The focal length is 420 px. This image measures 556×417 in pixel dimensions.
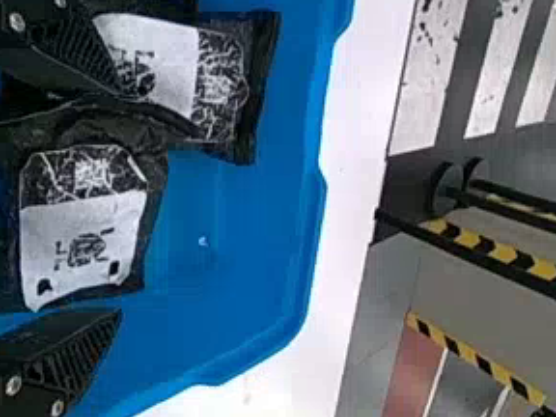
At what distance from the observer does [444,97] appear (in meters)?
2.019

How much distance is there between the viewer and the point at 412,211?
222.8cm

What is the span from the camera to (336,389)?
54.1 centimetres

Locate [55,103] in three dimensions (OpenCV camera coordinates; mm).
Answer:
(-95, -45, 174)

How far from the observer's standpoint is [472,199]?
223.5 centimetres

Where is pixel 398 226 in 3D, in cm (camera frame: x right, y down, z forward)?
(47.6, 7.2, 166.5)

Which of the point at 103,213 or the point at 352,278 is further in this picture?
the point at 352,278

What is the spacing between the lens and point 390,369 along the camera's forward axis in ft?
9.338

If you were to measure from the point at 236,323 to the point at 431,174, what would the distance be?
2.129 metres

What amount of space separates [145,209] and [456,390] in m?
4.840

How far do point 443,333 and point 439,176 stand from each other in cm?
93.0

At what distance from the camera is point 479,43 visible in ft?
6.748

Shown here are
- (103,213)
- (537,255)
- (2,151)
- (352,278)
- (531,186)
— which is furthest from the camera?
(531,186)

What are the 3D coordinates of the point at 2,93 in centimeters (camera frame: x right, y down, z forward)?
(-12.4, -5.2, 18.3)

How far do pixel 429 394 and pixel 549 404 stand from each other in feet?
5.564

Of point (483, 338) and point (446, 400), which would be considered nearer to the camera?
point (483, 338)

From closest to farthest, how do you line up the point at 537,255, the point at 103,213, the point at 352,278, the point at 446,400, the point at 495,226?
the point at 103,213 → the point at 352,278 → the point at 537,255 → the point at 495,226 → the point at 446,400

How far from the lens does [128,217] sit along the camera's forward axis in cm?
20.5

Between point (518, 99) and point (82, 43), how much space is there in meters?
3.035

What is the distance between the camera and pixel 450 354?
3685mm

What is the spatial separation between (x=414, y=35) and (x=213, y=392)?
1.667 meters

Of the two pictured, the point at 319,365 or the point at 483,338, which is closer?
the point at 319,365

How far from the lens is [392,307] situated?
249.1 cm
